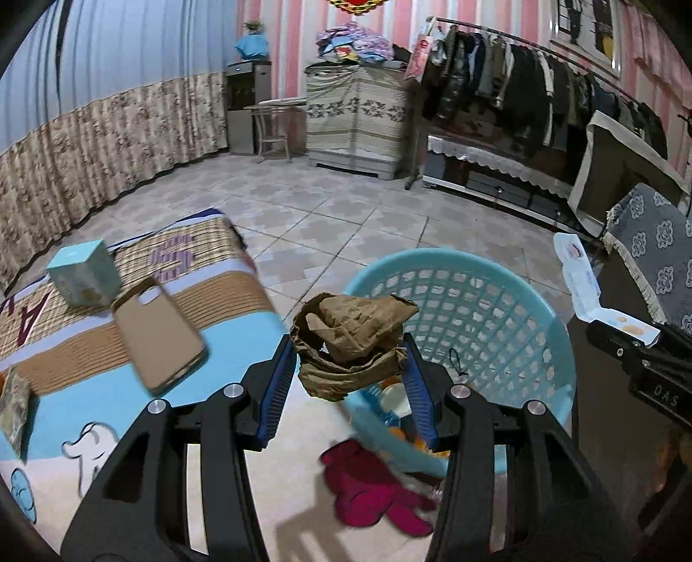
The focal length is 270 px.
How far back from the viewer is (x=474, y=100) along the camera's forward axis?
1350mm

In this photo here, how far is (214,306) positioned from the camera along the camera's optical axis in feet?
0.81

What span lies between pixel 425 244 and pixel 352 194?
2.151ft

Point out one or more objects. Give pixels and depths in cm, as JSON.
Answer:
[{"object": "crumpled brown paper", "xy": [353, 341], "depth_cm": 9.7}]

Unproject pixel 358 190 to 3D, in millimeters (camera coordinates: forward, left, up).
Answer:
(1743, -86, 570)

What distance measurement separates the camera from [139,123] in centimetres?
154.7

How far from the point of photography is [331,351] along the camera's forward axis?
0.328 feet

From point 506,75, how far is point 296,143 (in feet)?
6.35

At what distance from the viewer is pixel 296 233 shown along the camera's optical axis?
1278mm

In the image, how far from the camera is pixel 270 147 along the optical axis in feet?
7.75

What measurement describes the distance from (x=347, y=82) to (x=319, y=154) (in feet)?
2.13

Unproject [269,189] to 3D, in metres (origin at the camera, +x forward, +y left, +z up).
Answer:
(1.719, 0.523, 0.585)

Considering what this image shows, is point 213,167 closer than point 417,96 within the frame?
No

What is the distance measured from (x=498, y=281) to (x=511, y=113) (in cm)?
164.8

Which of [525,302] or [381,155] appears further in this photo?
[381,155]

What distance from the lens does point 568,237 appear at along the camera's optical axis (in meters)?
0.18

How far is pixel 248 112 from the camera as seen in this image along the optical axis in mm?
2180

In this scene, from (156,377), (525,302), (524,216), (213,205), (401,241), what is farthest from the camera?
(524,216)
